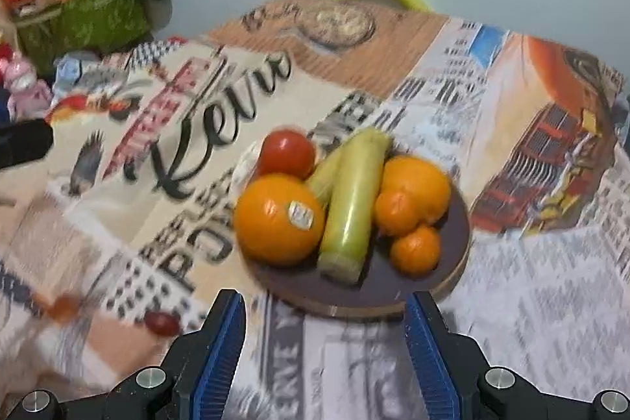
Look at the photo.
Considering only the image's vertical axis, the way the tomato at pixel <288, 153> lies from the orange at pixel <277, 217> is up.
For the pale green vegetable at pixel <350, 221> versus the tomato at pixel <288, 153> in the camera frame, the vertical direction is down.
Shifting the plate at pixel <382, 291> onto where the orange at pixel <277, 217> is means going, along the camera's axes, 0.07 meters to the left, 0.05 meters up and 0.01 meters back.
